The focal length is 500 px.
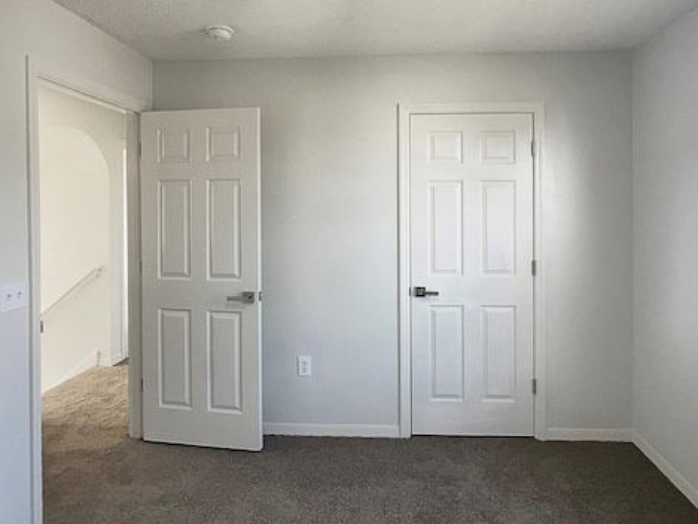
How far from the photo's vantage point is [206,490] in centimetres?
256

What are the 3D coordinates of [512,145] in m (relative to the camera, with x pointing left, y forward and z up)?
(-1.00, 3.00, 0.71)

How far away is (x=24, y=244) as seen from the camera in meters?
2.20

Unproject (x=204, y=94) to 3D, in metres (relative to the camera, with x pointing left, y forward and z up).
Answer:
(0.89, 3.27, 1.05)

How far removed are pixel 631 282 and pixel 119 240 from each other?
4.40 m

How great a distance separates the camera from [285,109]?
10.5 ft

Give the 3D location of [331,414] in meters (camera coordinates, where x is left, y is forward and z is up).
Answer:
(0.11, 3.20, -0.97)

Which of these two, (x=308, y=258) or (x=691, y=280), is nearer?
(x=691, y=280)

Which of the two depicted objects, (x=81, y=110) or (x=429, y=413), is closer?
(x=429, y=413)

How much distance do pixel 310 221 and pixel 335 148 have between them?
48 centimetres

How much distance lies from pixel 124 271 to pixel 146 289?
7.01ft

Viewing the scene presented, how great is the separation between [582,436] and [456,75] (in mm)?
2345

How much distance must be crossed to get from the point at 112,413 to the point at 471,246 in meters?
2.81

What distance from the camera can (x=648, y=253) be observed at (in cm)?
275

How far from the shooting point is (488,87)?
119 inches

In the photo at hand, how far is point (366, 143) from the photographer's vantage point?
10.2 feet

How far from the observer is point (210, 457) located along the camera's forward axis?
293cm

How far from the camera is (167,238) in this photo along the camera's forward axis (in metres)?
3.11

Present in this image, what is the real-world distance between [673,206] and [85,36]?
308 cm

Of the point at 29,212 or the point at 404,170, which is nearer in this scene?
the point at 29,212

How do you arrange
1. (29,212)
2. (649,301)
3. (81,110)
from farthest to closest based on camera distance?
(81,110), (649,301), (29,212)

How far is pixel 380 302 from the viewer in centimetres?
314

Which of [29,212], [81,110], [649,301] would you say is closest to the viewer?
[29,212]
